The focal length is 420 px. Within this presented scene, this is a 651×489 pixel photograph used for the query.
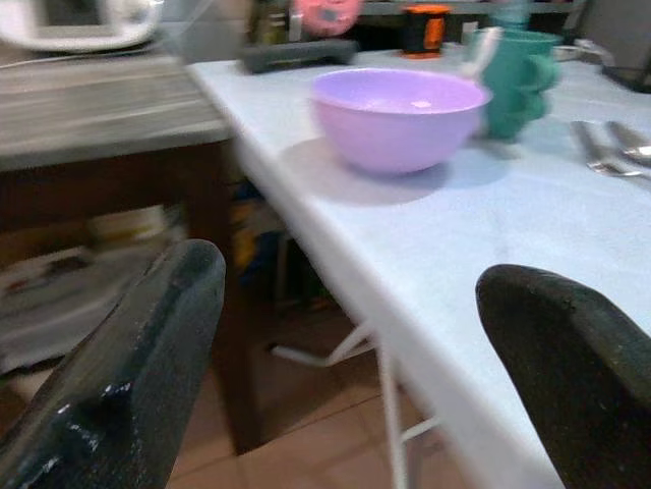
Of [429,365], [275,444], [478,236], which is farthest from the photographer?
[275,444]

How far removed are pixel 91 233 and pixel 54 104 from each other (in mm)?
551

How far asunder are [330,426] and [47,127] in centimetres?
78.7

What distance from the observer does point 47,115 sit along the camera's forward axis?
44.9cm

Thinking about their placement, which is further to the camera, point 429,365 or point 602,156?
point 602,156

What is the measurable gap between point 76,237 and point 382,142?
89.1 centimetres

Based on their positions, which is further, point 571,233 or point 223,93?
point 223,93

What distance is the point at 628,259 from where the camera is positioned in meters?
0.250

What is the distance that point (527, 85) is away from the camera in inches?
14.26

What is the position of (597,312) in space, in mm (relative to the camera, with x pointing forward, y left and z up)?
(70, -45, -11)

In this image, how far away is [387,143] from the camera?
29.6 cm

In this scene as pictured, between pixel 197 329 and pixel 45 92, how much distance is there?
59.1 centimetres

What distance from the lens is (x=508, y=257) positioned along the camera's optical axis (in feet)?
0.819

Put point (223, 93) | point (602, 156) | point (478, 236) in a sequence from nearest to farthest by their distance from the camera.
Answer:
point (478, 236), point (602, 156), point (223, 93)

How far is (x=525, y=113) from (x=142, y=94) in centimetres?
44.8

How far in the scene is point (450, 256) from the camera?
25.1 centimetres

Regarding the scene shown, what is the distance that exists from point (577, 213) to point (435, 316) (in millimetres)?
166

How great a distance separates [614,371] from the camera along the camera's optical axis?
6.1cm

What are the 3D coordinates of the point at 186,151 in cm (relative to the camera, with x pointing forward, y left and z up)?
(44.3, 15.4, 10.1)

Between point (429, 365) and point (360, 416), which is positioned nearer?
point (429, 365)

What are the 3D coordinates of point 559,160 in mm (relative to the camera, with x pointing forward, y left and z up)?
(378, -212, 78)

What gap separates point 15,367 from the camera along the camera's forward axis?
786 mm

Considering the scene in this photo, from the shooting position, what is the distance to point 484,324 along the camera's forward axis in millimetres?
102
